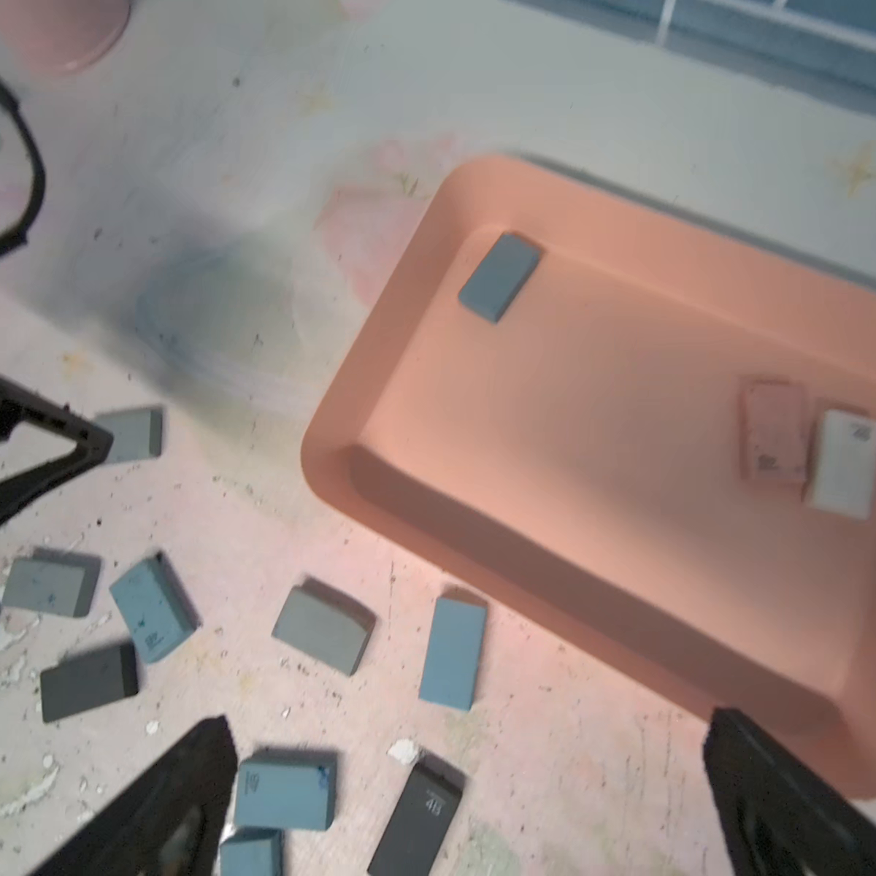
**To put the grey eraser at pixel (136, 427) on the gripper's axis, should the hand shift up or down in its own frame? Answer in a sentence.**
In the tool frame, the vertical direction toward the grey eraser at pixel (136, 427) is down.

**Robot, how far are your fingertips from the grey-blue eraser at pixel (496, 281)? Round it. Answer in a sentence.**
Measured at the fingertips, my distance to the grey-blue eraser at pixel (496, 281) is 0.23 meters.

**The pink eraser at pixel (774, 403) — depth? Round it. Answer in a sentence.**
As far as I can tell, the pink eraser at pixel (774, 403) is 0.24 meters from the camera.

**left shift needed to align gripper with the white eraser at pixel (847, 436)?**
Nope.

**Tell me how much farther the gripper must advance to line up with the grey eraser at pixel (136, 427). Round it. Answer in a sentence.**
Only counting the approach direction, the grey eraser at pixel (136, 427) is forward of the fingertip plane by 0.20 meters.

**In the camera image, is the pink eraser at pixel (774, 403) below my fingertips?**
Nope.

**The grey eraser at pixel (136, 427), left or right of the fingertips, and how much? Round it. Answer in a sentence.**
The left/right displacement of the grey eraser at pixel (136, 427) relative to the tool tip is 0.19 meters to the left.

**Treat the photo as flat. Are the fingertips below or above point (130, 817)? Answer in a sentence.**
In the photo, the fingertips are above point (130, 817).

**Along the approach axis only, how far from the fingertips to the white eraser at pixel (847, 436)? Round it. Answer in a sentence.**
To be level with the white eraser at pixel (847, 436), the gripper must still advance 0.15 meters.

